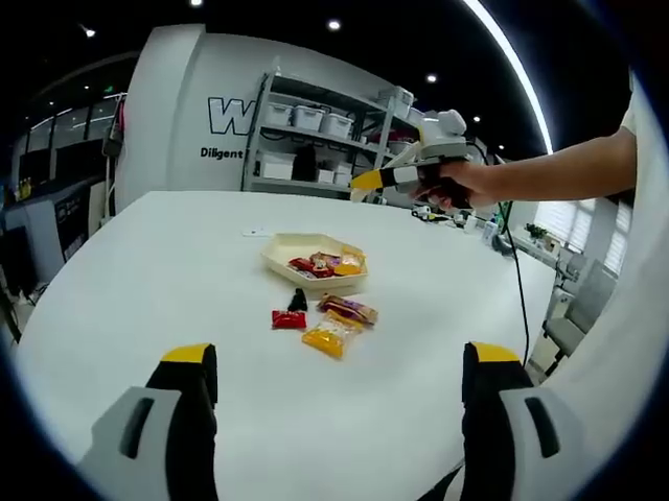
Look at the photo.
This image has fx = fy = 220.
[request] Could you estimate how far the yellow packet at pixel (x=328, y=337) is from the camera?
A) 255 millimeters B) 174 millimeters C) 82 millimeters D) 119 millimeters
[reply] A
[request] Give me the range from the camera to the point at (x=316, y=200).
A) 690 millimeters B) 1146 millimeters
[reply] B
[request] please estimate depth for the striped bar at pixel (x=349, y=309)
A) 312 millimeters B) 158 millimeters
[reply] A
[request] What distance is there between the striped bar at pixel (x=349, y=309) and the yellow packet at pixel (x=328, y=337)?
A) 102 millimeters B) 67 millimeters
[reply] B
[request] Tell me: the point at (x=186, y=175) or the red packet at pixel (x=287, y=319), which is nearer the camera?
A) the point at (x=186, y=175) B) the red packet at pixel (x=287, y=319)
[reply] B
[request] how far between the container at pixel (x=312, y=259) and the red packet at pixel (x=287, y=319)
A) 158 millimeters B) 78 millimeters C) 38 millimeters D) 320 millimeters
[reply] A
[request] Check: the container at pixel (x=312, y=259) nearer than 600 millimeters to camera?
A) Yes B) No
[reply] A
